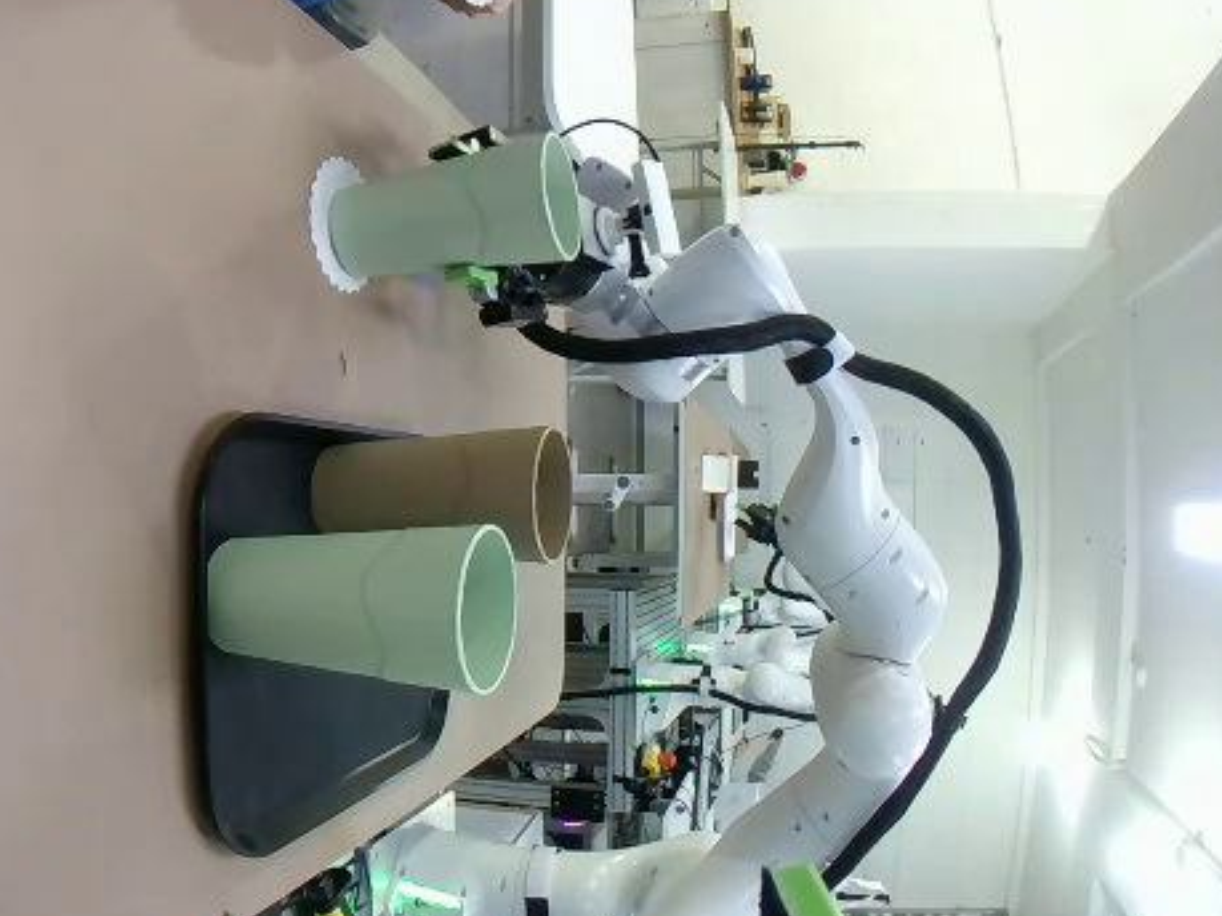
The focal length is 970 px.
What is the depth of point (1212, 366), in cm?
279.0
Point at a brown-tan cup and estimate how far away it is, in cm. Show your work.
Location: (504, 477)
Endpoints: (312, 493), (571, 493)
Size in pixels = 571 - 312 = 259 px
Actual size ~ 16.3 cm
Depth = focal length * actual size / size in pixels = 970 * 16.3 / 259 = 61.0 cm
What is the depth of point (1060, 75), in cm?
340.9
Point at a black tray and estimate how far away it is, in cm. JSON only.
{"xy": [296, 741], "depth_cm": 60.6}
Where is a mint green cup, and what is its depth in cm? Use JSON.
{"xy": [413, 608], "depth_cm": 43.5}
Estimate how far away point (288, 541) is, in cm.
49.1
